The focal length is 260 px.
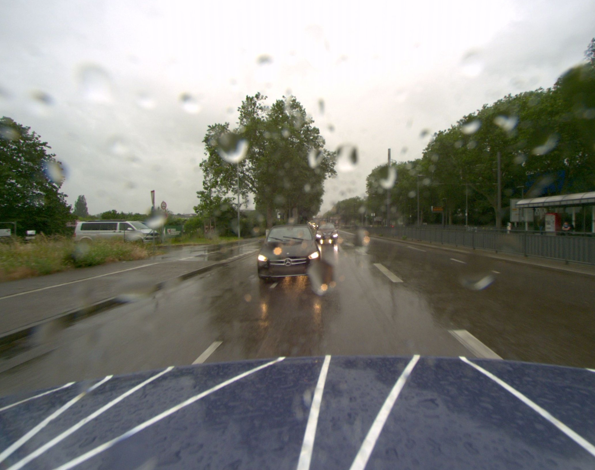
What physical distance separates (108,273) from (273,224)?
27.5 metres

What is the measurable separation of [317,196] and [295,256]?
59.1 m

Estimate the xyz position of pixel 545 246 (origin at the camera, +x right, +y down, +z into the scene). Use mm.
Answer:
(7822, 371, 7364)

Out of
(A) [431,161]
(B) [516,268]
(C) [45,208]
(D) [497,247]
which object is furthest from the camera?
(A) [431,161]

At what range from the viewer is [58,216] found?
36533 millimetres

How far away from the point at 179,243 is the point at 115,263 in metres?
11.8

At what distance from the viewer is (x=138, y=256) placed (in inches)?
480

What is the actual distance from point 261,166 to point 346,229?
32567 mm

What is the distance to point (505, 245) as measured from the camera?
9061mm

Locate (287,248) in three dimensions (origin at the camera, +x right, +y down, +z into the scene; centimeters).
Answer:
(-20, 38, 745)

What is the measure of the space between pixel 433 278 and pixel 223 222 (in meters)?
28.7

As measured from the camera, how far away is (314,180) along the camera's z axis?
38.5 metres

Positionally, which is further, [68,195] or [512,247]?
[68,195]

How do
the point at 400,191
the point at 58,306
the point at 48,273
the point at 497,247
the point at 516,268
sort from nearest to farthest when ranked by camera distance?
the point at 58,306 → the point at 516,268 → the point at 48,273 → the point at 497,247 → the point at 400,191

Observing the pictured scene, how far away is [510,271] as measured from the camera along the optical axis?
883 centimetres

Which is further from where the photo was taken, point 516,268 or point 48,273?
point 48,273

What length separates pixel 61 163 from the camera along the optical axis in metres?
39.0

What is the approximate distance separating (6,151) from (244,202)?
27.9 m

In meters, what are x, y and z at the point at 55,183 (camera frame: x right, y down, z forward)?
(-30.75, -6.77, 37.80)

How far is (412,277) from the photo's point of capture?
7496 millimetres

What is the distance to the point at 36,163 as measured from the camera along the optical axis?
35648 mm

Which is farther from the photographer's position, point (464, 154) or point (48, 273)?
point (464, 154)

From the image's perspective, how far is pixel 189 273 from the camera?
928 cm
